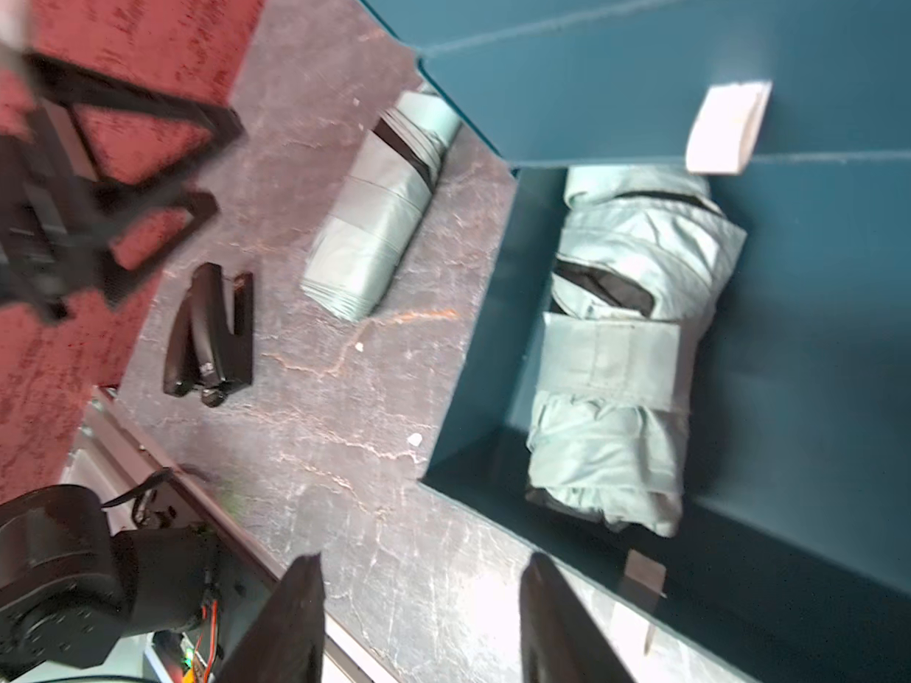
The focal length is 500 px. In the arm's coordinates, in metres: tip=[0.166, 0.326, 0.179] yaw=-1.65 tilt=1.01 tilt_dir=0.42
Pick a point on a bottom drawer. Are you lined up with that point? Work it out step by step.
Bottom drawer: pixel (881, 555)
Where the gripper would land if it went straight down: (645, 547)
Gap right in the image ~ 0.078 m
Gap up in the image ~ 0.000 m
Image right, in the arm's axes = (cos(yaw), sin(yaw)) = (cos(-1.65), sin(-1.65)) = (-0.079, -0.997)
Image up, in the arm's axes = (-sin(yaw), cos(yaw)) = (0.997, -0.079)
Move = gap right * image right + gap up * image up = 0.078 * (-0.079, -0.997) + 0.000 * (0.997, -0.079) = (-0.006, -0.078) m
Target = tip + move = (0.166, 0.326) + (-0.006, -0.078) = (0.160, 0.248) m
Distance to move = sqrt((-0.006)**2 + (-0.078)**2) = 0.078 m
Lined up (within 0.02 m)? 0.078 >= 0.02, so no
